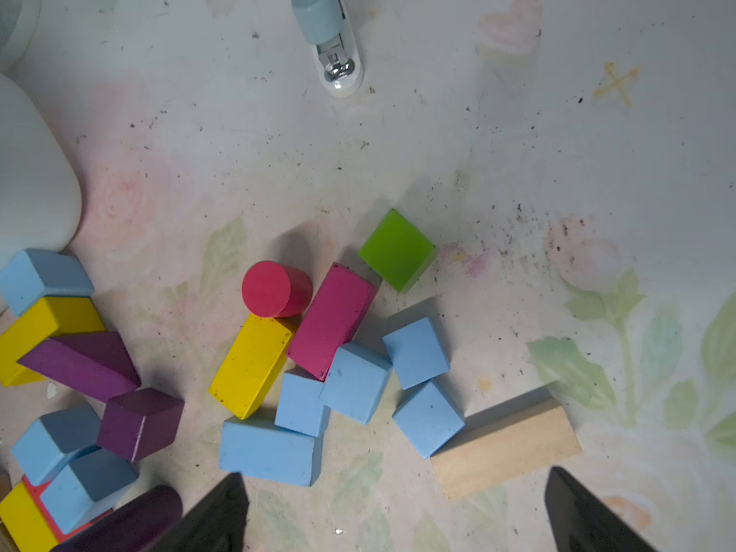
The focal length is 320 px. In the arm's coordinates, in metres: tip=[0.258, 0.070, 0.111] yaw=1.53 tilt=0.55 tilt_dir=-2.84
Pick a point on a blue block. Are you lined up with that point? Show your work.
Blue block: pixel (427, 416)
Where the gripper would land: (421, 405)
Offset right in the picture ~ 0.003 m
Offset up in the picture ~ -0.005 m
Picture right, in the arm's axes = (cos(yaw), sin(yaw)) = (cos(1.53), sin(1.53)) = (0.041, 0.999)
Picture up, in the arm's axes = (-sin(yaw), cos(yaw)) = (-0.999, 0.041)
Move = offset right * picture right + offset up * picture up = 0.003 * (0.041, 0.999) + (-0.005) * (-0.999, 0.041) = (0.005, 0.003) m
New position = tip + move = (0.258, 0.070) + (0.005, 0.003) = (0.263, 0.073) m
Distance to move = sqrt(0.005**2 + 0.003**2) = 0.006 m
Lined up (within 0.02 m)? 0.006 < 0.02, so yes
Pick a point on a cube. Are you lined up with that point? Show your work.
Cube: pixel (360, 370)
Where the gripper would land: (421, 405)
Offset right in the picture ~ -0.031 m
Offset up in the picture ~ 0.019 m
Picture right, in the arm's axes = (cos(yaw), sin(yaw)) = (cos(1.53), sin(1.53)) = (0.041, 0.999)
Picture up, in the arm's axes = (-sin(yaw), cos(yaw)) = (-0.999, 0.041)
Move = offset right * picture right + offset up * picture up = -0.031 * (0.041, 0.999) + 0.019 * (-0.999, 0.041) = (-0.020, -0.030) m
New position = tip + move = (0.258, 0.070) + (-0.020, -0.030) = (0.238, 0.040) m
Distance to move = sqrt((-0.020)**2 + (-0.030)**2) = 0.036 m
Lined up (within 0.02 m)? 0.036 >= 0.02, so no
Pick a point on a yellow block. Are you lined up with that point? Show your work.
Yellow block: pixel (251, 366)
Where the gripper would land: (421, 405)
Offset right in the picture ~ -0.103 m
Offset up in the picture ~ 0.017 m
Picture right, in the arm's axes = (cos(yaw), sin(yaw)) = (cos(1.53), sin(1.53)) = (0.041, 0.999)
Picture up, in the arm's axes = (-sin(yaw), cos(yaw)) = (-0.999, 0.041)
Move = offset right * picture right + offset up * picture up = -0.103 * (0.041, 0.999) + 0.017 * (-0.999, 0.041) = (-0.021, -0.102) m
New position = tip + move = (0.258, 0.070) + (-0.021, -0.102) = (0.237, -0.032) m
Distance to move = sqrt((-0.021)**2 + (-0.102)**2) = 0.104 m
Lined up (within 0.02 m)? 0.104 >= 0.02, so no
